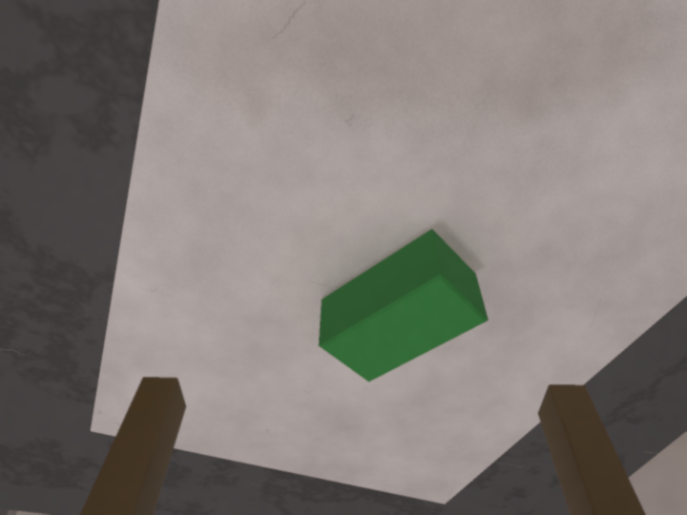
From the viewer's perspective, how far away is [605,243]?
0.231 meters

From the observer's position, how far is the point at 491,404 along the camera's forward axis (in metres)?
0.310

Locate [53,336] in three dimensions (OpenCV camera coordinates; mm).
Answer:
(-152, 41, 276)

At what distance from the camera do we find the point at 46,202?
0.725 ft

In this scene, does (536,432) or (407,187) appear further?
(536,432)

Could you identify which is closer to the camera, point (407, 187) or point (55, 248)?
point (407, 187)

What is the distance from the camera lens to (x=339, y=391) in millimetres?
304

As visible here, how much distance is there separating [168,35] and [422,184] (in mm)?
107

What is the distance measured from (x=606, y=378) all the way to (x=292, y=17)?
0.824 feet

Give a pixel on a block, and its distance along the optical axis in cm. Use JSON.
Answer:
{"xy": [401, 308], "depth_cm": 21.4}

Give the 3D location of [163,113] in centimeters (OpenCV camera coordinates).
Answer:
(-6.6, -5.3, 19.4)

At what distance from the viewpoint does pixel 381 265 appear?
0.235 m

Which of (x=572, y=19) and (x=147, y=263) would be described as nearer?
(x=572, y=19)

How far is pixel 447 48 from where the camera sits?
177 mm

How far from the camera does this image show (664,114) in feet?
0.629

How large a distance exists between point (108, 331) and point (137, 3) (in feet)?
0.550

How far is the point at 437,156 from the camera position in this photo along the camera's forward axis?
0.669 ft

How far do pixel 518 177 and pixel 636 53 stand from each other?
0.187 feet
